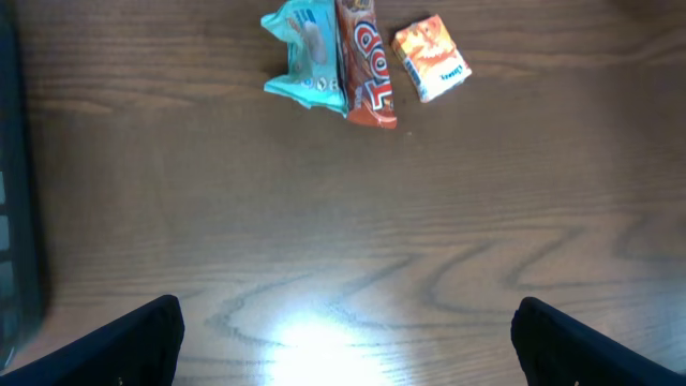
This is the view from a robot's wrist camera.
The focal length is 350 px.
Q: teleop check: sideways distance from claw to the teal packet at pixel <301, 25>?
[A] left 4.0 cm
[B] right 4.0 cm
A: [A]
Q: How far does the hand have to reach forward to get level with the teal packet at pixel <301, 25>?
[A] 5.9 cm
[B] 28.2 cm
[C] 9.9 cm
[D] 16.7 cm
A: [B]
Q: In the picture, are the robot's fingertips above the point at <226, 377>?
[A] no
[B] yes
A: [B]
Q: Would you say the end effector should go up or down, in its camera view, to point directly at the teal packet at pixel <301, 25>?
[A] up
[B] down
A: [A]
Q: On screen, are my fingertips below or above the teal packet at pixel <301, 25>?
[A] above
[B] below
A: [B]
